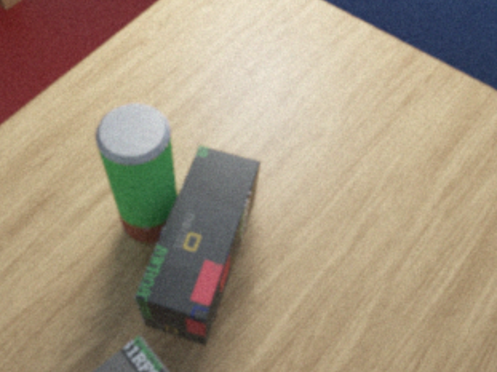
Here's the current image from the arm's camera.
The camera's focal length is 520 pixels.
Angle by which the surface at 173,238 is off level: 0 degrees
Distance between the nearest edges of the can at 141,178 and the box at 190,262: 0.2 in
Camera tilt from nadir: 32 degrees
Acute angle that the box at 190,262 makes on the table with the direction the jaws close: 71 degrees
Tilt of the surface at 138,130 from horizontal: 0 degrees
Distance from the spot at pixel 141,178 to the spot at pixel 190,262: 2.8 in
